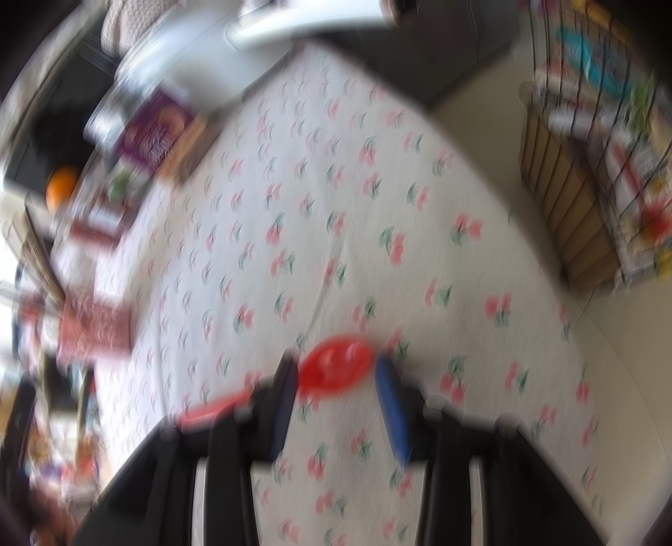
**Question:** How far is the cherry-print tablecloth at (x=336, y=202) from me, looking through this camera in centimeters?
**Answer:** Roughly 16.0 cm.

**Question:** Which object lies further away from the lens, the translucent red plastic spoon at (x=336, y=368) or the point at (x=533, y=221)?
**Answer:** The point at (x=533, y=221) lies farther out.

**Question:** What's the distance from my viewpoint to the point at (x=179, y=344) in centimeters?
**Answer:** Close to 19.6 cm.

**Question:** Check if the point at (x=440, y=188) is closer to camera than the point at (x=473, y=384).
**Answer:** No.

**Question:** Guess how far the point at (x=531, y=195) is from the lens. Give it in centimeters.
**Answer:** Somewhere near 37.3 cm.

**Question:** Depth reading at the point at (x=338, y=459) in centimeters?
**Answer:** Approximately 12.0 cm.

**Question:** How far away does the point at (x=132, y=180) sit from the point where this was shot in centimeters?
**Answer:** 27.7 cm from the camera.

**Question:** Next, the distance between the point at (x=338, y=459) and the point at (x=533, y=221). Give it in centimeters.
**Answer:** I get 49.6 cm.

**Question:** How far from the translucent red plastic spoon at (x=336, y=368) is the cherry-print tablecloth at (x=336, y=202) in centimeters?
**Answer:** Estimated: 10.3 cm.

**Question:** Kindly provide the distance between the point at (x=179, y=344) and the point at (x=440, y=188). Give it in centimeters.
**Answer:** Roughly 23.5 cm in a straight line.

